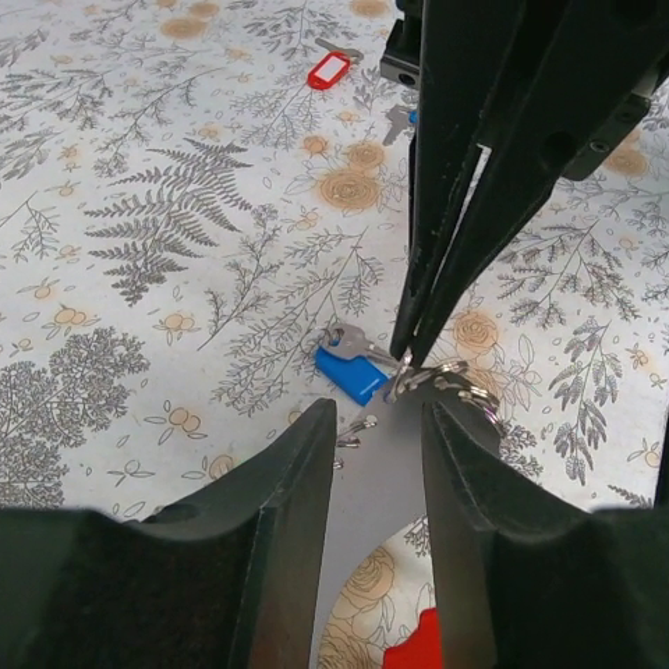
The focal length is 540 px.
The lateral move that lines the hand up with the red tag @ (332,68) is 4 centimetres to the left.
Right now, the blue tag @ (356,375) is 14 centimetres from the gripper tips.
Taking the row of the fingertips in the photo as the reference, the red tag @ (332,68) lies above it.
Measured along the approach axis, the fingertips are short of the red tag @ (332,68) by 39 centimetres.
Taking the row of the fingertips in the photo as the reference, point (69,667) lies below it.
